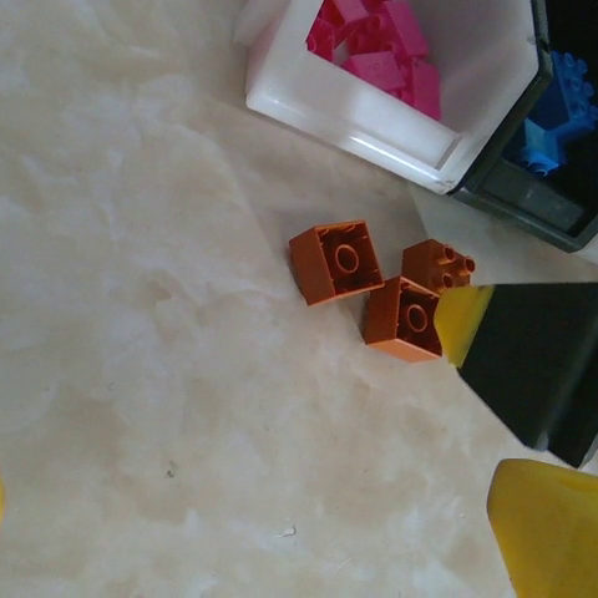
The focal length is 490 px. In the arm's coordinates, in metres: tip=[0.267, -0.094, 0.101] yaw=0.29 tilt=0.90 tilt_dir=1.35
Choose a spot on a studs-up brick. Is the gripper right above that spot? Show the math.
Studs-up brick: pixel (432, 264)
Spot straight below the gripper: (107, 467)
Offset right in the image ≈ 0.150 m
Offset up in the image ≈ 0.098 m
Image right, in the arm's axes = (cos(yaw), sin(yaw)) = (cos(0.29), sin(0.29)) = (0.958, 0.286)
Image up, in the arm's axes = (-sin(yaw), cos(yaw)) = (-0.286, 0.958)
Move = offset right × image right + offset up × image up = 0.150 × (0.958, 0.286) + 0.098 × (-0.286, 0.958) = (0.116, 0.137) m
Goal = tip + move = (0.267, -0.094) + (0.116, 0.137) = (0.383, 0.043) m
Length of the move = √(0.116² + 0.137²) = 0.180 m
Lined up (within 0.02 m)? 0.180 ≥ 0.02, so no
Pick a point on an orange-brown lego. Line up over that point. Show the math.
Orange-brown lego: pixel (333, 258)
Spot straight below the gripper: (107, 467)
Offset right in the image ≈ 0.083 m
Offset up in the image ≈ 0.086 m
Image right, in the arm's axes = (cos(yaw), sin(yaw)) = (cos(0.29), sin(0.29)) = (0.958, 0.286)
Image up, in the arm's axes = (-sin(yaw), cos(yaw)) = (-0.286, 0.958)
Move = offset right × image right + offset up × image up = 0.083 × (0.958, 0.286) + 0.086 × (-0.286, 0.958) = (0.055, 0.106) m
Goal = tip + move = (0.267, -0.094) + (0.055, 0.106) = (0.322, 0.012) m
Length of the move = √(0.055² + 0.106²) = 0.119 m
Lined up before the move (within 0.02 m)? 0.119 ≥ 0.02, so no
